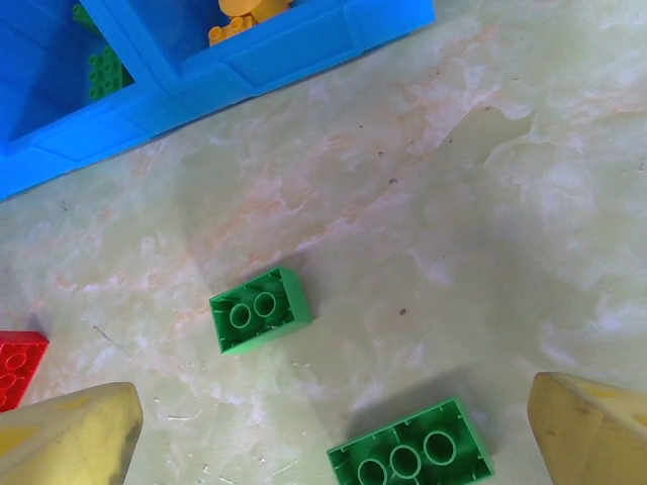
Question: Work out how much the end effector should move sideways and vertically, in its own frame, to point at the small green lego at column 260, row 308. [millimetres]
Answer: 37 mm to the left / 48 mm down

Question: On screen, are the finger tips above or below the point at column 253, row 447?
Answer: above

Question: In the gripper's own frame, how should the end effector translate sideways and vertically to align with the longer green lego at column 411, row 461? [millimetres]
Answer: 35 mm to the right / 84 mm down

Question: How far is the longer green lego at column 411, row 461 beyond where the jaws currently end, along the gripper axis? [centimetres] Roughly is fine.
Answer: 4 cm

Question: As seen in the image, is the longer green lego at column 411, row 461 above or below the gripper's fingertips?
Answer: below

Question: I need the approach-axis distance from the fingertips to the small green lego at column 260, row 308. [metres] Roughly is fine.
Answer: 0.11 m

